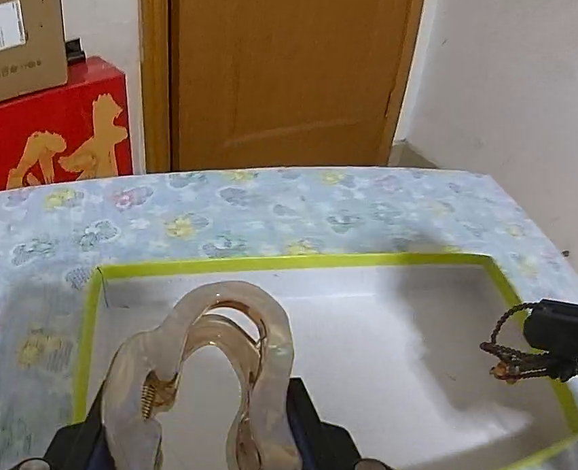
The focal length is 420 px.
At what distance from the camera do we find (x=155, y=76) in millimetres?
833

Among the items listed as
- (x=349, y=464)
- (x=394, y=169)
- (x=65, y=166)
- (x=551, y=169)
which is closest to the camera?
(x=349, y=464)

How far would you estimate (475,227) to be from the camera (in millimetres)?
387

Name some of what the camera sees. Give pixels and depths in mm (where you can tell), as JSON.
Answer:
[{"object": "floral table", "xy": [274, 215], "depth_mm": 339}, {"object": "dark bead string", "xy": [519, 362]}, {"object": "tray", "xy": [546, 450]}]

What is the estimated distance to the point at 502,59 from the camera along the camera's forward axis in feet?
3.626

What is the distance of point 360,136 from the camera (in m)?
1.384

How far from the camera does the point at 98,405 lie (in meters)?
0.087

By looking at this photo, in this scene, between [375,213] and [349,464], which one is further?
[375,213]

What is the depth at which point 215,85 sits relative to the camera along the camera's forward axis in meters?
0.926

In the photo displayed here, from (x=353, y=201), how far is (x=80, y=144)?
531 mm

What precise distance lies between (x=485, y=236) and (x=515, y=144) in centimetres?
100.0

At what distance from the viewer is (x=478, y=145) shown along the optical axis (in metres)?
1.290

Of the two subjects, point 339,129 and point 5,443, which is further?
point 339,129

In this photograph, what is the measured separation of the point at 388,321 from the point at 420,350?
30mm

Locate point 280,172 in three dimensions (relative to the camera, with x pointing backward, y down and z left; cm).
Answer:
(-39.2, -5.9, 0.7)

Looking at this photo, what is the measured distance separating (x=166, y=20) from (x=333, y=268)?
0.745 m

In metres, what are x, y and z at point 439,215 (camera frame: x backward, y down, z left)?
(-0.388, -0.021, -0.147)

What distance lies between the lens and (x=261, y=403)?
0.103m
